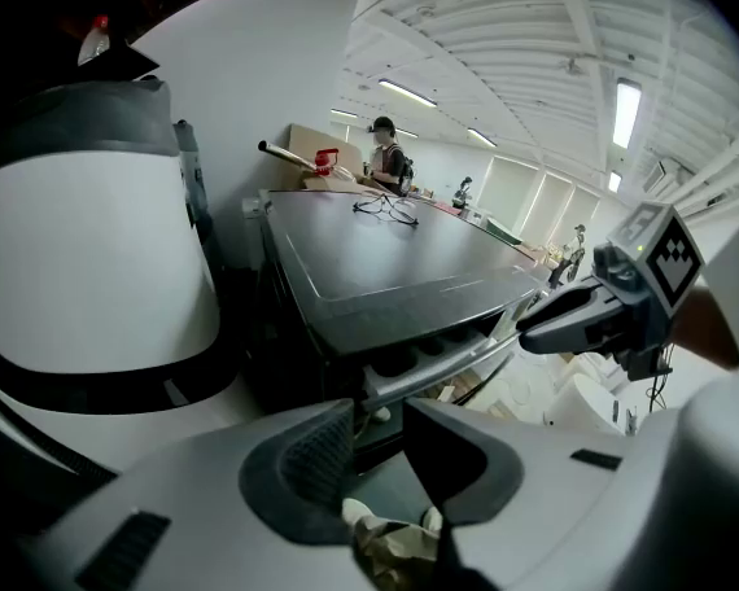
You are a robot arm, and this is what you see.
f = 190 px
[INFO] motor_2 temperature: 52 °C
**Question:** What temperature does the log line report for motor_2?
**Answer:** The log line reports 52 °C for motor_2.

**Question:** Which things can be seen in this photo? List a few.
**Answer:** Glasses, a dark flat surface, a person in a cap, ceiling lights, gripper jaws

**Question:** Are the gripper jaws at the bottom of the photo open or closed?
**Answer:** The gripper jaws are open, with a gap between them.

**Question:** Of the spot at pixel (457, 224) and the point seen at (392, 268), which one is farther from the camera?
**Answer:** spot at pixel (457, 224)

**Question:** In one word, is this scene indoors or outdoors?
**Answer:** Indoors

